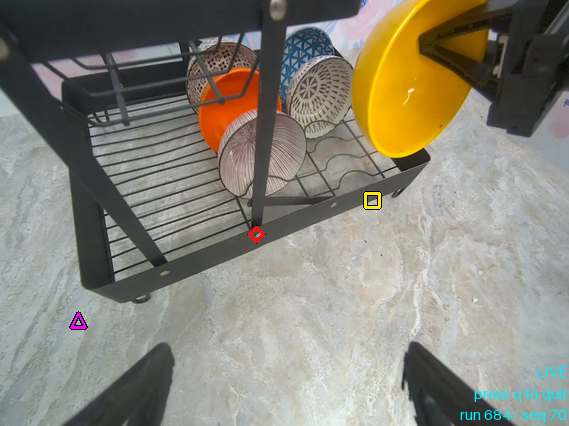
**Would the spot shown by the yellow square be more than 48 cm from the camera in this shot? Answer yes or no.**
no

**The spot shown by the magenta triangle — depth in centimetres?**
25.0

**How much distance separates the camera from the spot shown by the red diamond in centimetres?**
25.4

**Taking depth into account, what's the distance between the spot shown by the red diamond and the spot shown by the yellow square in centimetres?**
20.3

